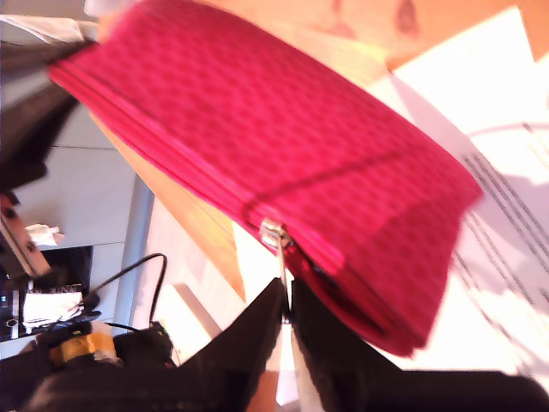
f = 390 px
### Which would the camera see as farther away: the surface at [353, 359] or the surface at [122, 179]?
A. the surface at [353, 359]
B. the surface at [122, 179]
B.

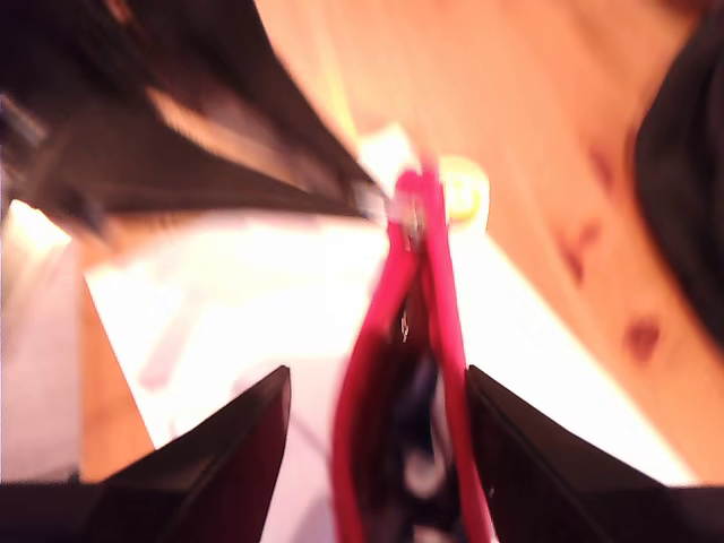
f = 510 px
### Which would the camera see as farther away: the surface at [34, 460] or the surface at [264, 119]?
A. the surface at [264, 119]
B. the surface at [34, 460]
B.

